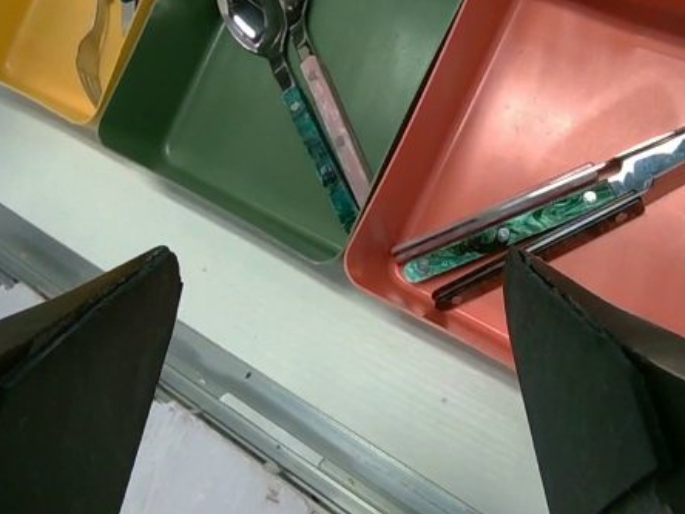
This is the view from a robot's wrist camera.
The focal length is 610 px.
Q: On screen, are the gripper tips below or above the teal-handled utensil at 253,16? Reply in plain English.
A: The gripper tips appear below the teal-handled utensil at 253,16 in the frame.
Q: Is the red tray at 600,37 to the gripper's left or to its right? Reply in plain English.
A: In the photo, the red tray at 600,37 is found to the right of the gripper.
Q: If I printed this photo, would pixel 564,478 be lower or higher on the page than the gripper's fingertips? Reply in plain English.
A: In the photo, pixel 564,478 appears lower than the gripper's fingertips.
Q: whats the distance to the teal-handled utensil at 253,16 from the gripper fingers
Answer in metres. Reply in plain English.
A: Distance from the claw tips to the teal-handled utensil at 253,16 is estimated at 0.271 m.
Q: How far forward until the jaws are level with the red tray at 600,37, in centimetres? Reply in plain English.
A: In the pointing direction, the distance still to close between the jaws and the red tray at 600,37 is 18.6 cm.
